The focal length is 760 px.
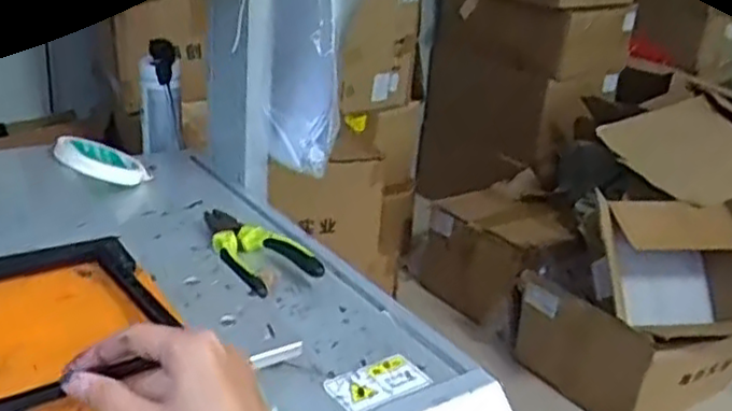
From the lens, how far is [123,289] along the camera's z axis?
49.6 centimetres

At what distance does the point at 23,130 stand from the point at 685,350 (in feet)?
5.974

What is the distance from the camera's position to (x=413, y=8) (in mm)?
2109

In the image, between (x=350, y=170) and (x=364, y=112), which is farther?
(x=364, y=112)

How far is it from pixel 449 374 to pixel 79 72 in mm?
1987

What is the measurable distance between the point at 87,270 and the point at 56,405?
15.0 cm

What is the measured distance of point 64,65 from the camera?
2.198 meters

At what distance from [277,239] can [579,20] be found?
2.115 meters

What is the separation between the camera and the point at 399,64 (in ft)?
7.129

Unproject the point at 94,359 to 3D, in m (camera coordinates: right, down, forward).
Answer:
(-0.141, 0.080, 0.392)

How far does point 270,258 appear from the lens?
0.665 m

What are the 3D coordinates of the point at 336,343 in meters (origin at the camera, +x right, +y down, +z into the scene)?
(-0.022, 0.103, 0.563)

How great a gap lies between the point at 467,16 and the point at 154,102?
2.064 meters

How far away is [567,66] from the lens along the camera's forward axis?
8.957 ft

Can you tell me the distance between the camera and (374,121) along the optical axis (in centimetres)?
220.5

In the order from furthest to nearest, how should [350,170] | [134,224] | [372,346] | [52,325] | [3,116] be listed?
[3,116], [350,170], [134,224], [372,346], [52,325]

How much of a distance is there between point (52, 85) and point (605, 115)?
1719mm

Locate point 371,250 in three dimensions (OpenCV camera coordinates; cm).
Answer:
(1.5, 10.9, 185.3)

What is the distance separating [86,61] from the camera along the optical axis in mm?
2232

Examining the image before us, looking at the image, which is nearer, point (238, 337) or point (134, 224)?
point (238, 337)

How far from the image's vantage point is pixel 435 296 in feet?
7.991

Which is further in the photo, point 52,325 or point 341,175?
point 341,175

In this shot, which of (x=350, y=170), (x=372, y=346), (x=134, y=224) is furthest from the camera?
(x=350, y=170)
